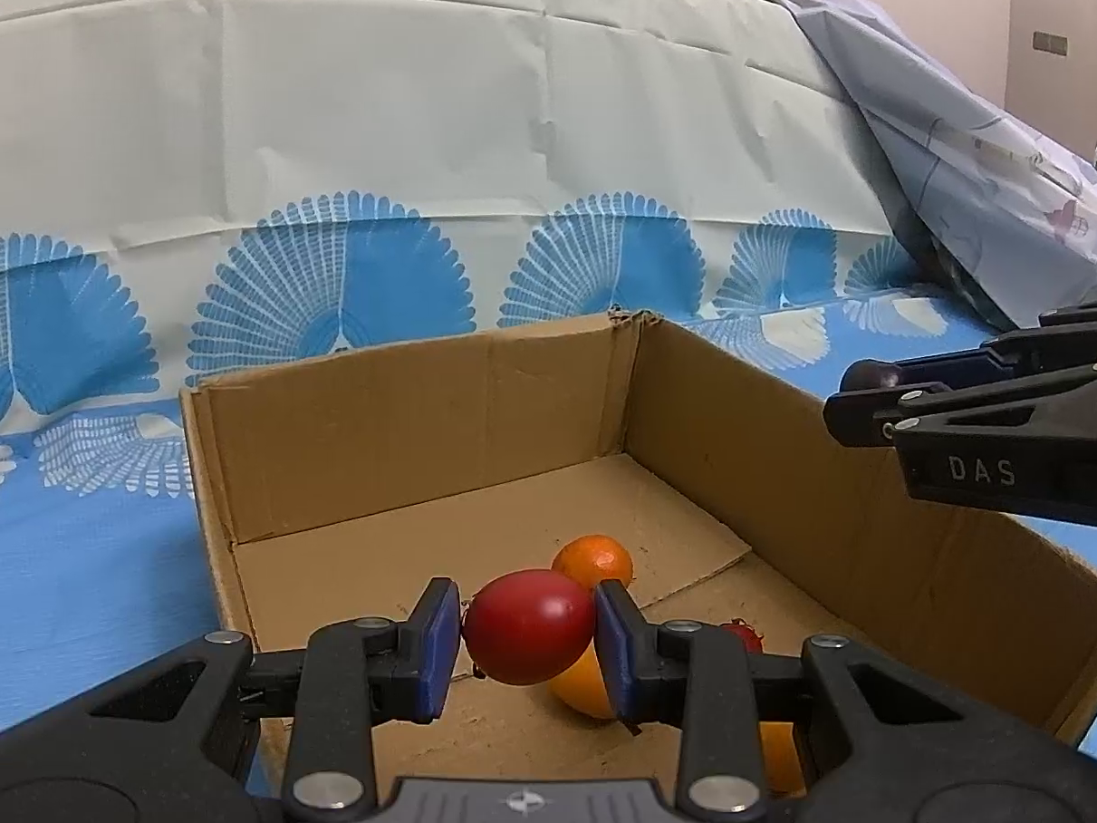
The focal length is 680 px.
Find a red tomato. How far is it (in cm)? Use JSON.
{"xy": [531, 621], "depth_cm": 14.4}
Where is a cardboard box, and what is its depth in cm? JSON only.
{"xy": [360, 474], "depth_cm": 37.7}
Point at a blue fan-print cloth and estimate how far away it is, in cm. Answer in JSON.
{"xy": [23, 568], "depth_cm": 34.4}
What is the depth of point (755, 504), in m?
0.373
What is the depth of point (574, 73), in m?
0.636
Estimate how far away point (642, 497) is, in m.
0.421
